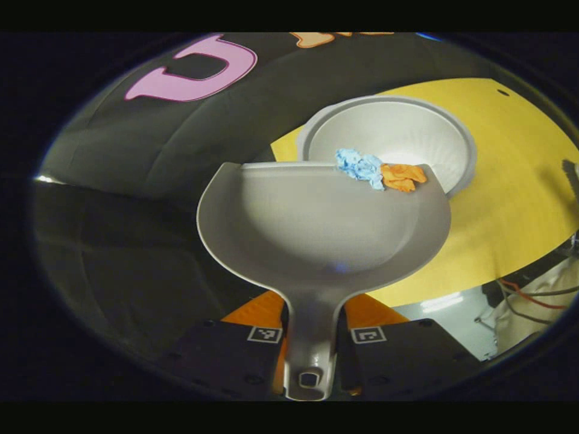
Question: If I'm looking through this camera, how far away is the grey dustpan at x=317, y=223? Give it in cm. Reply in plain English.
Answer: It's roughly 15.6 cm from the lens.

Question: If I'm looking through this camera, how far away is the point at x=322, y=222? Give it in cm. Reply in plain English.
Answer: It's roughly 15.6 cm from the lens.

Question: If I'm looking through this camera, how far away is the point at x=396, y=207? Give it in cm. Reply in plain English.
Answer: It's roughly 14.8 cm from the lens.

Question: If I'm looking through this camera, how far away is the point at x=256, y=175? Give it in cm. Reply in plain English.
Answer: It's roughly 18.5 cm from the lens.

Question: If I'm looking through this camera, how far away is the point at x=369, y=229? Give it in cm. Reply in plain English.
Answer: It's roughly 14.6 cm from the lens.

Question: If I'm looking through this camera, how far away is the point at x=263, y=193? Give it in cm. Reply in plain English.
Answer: It's roughly 17.6 cm from the lens.

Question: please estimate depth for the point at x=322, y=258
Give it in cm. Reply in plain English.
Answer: 14.3 cm or so.

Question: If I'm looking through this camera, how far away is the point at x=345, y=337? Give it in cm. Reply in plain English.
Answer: Estimated at 6.7 cm.

